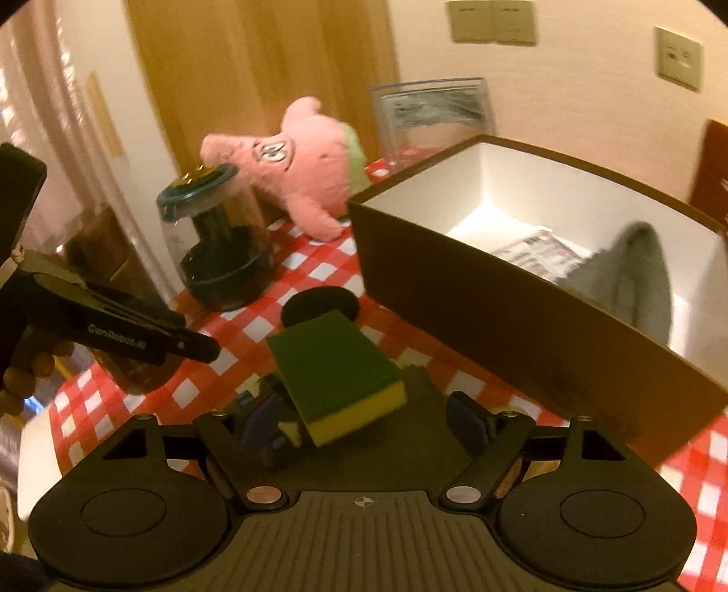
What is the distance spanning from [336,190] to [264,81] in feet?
0.698

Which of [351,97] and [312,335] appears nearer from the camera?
[312,335]

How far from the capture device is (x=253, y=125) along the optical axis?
1.401ft

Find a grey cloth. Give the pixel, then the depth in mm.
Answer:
(632, 278), 239 mm

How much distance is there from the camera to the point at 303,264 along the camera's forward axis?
43.4 centimetres

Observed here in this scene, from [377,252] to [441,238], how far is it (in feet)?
0.281

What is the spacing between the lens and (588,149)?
1.465 feet

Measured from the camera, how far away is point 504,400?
261 mm

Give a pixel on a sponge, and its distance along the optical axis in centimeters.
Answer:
(339, 371), 22.8 centimeters

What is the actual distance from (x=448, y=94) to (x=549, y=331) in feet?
1.578

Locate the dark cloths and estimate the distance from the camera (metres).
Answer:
[422,396], 0.255 metres

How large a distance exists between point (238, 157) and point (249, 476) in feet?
1.376

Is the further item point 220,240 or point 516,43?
point 516,43

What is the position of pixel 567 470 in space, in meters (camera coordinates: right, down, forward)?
(0.045, 0.034, 0.059)

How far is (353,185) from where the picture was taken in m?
0.448

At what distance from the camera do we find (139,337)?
14.9cm

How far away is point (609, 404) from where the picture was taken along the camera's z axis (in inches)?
7.34

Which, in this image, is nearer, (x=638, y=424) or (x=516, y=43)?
(x=638, y=424)

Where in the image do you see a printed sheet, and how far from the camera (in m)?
(537, 251), 0.376 m

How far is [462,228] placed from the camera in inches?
17.06

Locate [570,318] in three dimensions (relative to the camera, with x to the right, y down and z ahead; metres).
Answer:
(0.126, 0.002, 0.179)
